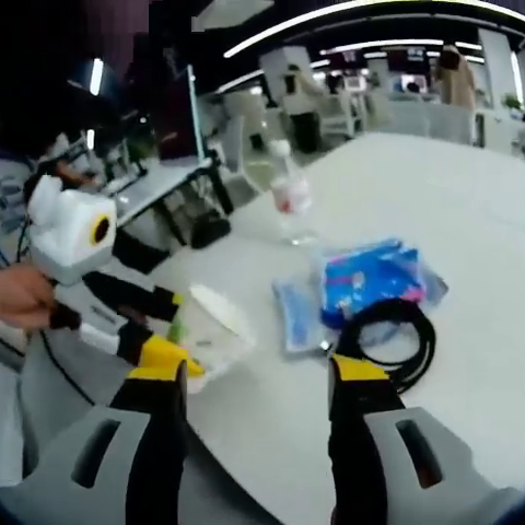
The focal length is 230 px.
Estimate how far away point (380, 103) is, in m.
3.243
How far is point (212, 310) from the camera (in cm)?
16.9
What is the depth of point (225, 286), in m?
0.376
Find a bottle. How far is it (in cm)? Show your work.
Location: (291, 197)
Endpoints: (272, 195), (309, 188)
Apparent size = √((309 - 272)² + (195 - 188)²) = 38 px
Actual size ≈ 5.9 cm
Depth = focal length · actual size / apparent size = 230 · 5.9 / 38 = 35.7 cm
